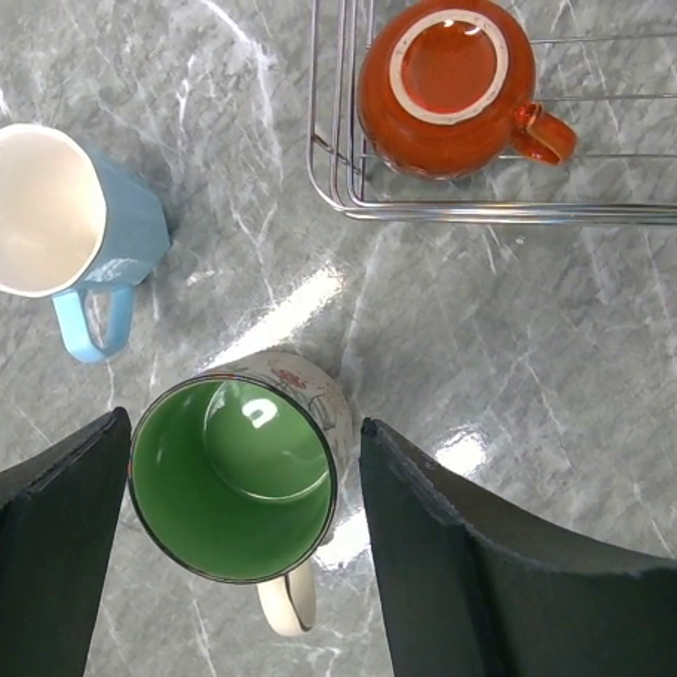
What sideways direction in this view does the light blue mug at pixel (55, 221) need to be moved for it to be in line with the gripper?
right

Centring the orange-red mug at pixel (449, 73) horizontally in the frame: does it need to travel right or left?
left

With respect to the picture, does the light blue mug at pixel (55, 221) head down or up to reach the orange-red mug at pixel (449, 73)?
up

